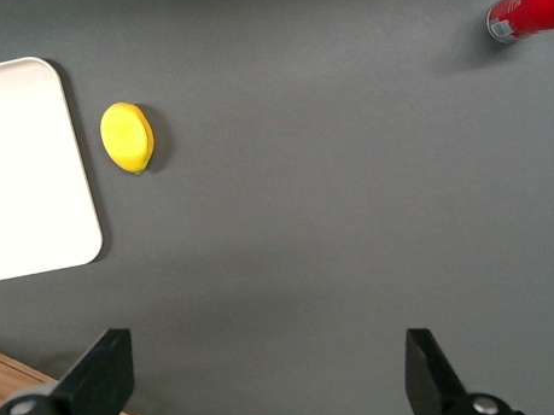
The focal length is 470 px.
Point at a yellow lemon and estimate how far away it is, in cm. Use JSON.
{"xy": [124, 128], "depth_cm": 54.5}
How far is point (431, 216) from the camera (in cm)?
59.7
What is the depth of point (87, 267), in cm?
61.4
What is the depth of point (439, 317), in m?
0.619
